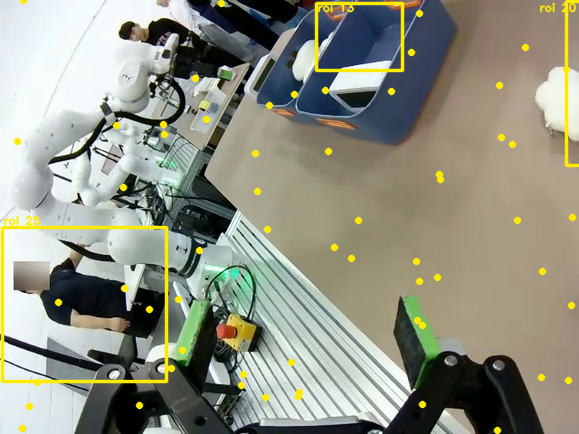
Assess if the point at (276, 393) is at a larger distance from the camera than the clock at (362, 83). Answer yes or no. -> yes
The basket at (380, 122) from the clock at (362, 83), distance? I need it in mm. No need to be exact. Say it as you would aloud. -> seventy-one millimetres
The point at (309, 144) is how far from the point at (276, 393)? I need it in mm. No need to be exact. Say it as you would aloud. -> five hundred forty-nine millimetres
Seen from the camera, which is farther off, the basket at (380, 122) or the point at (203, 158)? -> the point at (203, 158)
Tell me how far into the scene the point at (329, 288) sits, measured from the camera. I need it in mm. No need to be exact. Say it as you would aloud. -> four hundred sixty-eight millimetres
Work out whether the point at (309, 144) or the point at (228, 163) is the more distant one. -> the point at (228, 163)
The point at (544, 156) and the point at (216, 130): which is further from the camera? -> the point at (216, 130)
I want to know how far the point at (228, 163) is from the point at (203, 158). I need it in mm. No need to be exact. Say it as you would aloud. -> eight hundred ninety-seven millimetres
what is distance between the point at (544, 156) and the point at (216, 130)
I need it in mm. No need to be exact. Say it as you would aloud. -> one thousand six hundred forty-four millimetres
